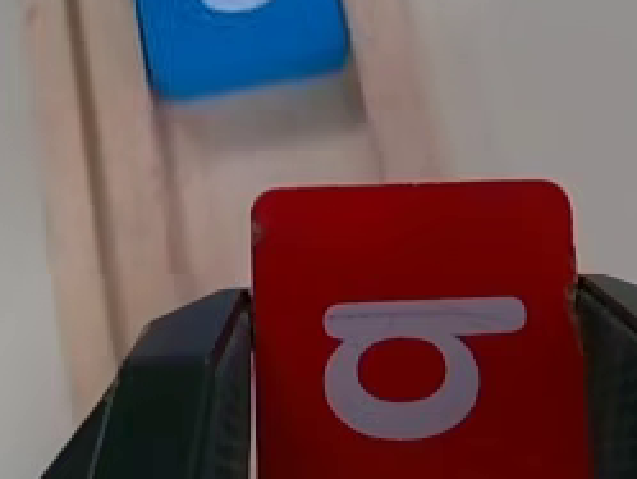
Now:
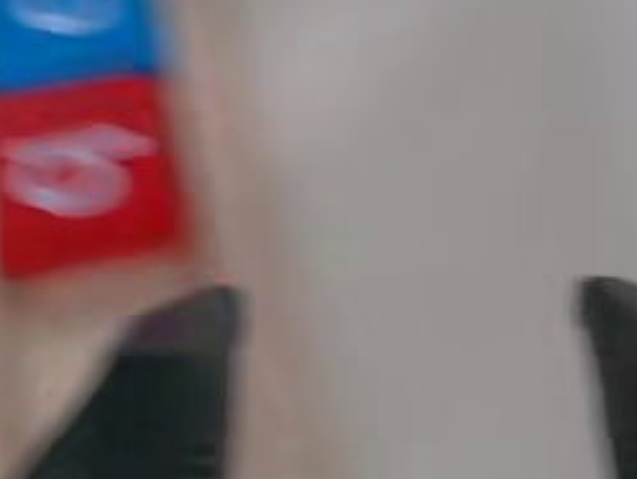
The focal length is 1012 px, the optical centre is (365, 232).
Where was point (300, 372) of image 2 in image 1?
hidden
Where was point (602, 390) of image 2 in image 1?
on the gripper
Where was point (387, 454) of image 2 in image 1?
out of view
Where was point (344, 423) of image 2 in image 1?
out of view
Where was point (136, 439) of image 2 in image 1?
on the gripper
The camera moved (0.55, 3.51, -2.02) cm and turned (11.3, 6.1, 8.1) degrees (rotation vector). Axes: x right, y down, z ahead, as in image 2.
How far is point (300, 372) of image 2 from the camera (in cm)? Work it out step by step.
Same point in image 1: hidden, so can't triangulate
Estimated depth ≈ 15.9 cm
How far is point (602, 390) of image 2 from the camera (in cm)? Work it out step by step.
Same point in image 1: it moves with the camera, so can't triangulate
Estimated depth ≈ 9.4 cm
